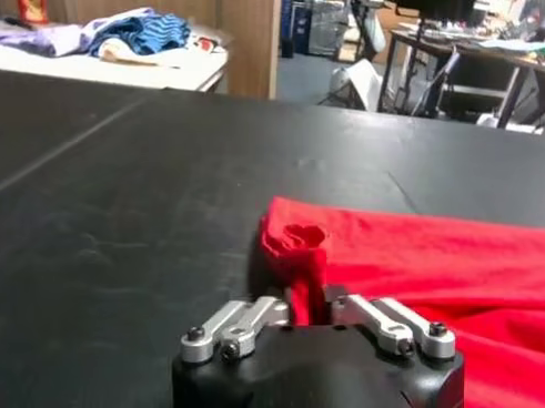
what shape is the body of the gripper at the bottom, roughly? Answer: blocky with rounded corners
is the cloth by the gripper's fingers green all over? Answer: no, it's red
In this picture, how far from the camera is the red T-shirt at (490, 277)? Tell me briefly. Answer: Roughly 22.8 cm.
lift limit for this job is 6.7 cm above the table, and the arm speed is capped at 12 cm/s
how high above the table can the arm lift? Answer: it can lift up to 6.7 cm above the table.
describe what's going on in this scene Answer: a gripper with silver metal linkages is at the edge of a piece of red fabric lying on a dark surface. behind it there's a white-topped table with a pile of clothes, and a cluttered room with desks at the upper right.
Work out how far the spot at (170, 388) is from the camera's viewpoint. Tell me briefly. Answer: 16.8 cm.
